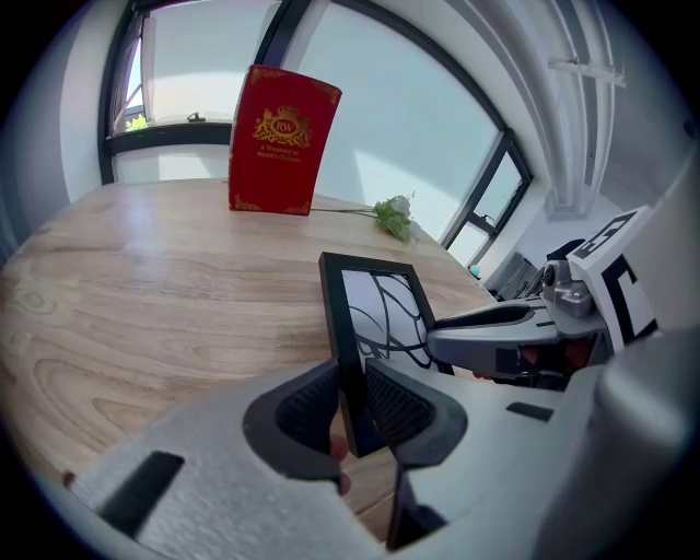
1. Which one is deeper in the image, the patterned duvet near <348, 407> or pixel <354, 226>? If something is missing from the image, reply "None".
None
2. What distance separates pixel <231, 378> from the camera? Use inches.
3.8
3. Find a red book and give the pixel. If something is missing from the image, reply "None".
<283, 140>
